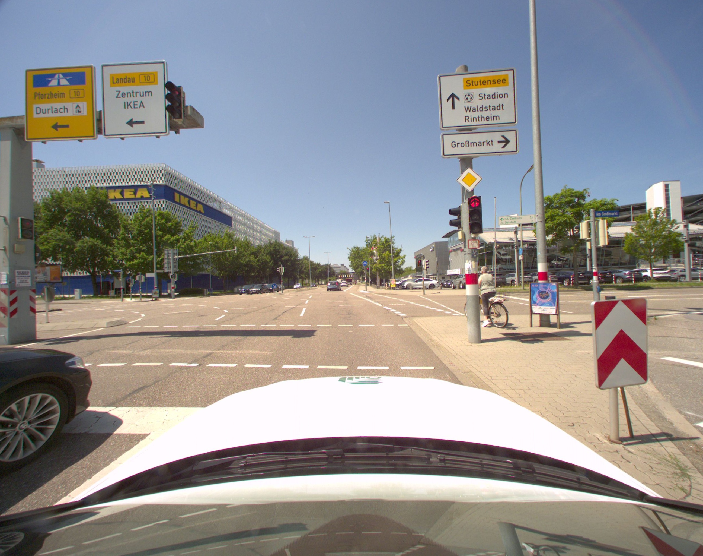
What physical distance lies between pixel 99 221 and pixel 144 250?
700 inches

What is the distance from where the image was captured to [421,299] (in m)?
17.0

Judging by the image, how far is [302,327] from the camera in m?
8.24

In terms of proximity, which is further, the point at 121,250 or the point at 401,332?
the point at 121,250

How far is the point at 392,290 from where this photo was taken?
2884 centimetres

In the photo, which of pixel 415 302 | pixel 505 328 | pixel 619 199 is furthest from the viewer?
pixel 619 199

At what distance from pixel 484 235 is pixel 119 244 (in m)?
60.5

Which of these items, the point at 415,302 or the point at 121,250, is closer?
the point at 415,302

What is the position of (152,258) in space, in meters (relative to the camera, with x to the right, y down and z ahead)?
(-32.93, -2.93, 42.41)

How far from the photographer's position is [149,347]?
19.9ft

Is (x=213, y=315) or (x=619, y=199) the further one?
(x=619, y=199)

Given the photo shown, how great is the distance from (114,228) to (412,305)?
5793 cm

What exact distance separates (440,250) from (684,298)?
63266 mm

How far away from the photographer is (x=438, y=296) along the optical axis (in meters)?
19.6

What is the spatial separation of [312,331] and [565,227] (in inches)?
803

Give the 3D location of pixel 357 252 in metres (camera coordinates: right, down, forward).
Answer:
(0.36, -5.96, 65.46)

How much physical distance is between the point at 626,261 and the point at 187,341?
6164 cm

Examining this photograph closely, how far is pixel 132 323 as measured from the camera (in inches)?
394

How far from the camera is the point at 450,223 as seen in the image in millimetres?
6401

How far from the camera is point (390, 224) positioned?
30298mm

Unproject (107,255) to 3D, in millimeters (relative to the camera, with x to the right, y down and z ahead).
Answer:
(-41257, -3453, 43629)

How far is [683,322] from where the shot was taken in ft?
24.1

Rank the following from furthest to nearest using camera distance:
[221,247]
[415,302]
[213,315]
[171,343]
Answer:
[221,247], [415,302], [213,315], [171,343]
